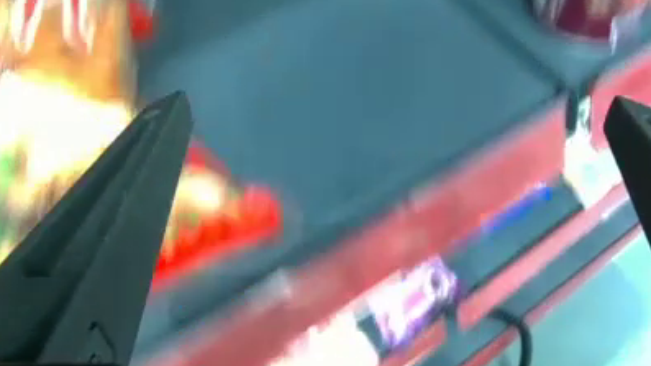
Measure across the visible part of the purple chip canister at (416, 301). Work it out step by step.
Actual size: about 10.3 cm
Edges: (378, 322), (456, 280)
Size in pixels = sqrt((456 - 378)^2 + (322 - 280)^2) = 89 px
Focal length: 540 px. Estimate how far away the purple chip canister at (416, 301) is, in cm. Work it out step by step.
Depth = focal length * actual size / size in pixels = 540 * 10.3 / 89 = 62.5 cm
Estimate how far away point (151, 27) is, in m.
0.32
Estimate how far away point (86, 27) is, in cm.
21.0
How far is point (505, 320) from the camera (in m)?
1.01
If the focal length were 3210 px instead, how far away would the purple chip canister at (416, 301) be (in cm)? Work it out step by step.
Depth = focal length * actual size / size in pixels = 3210 * 10.3 / 89 = 371.5 cm
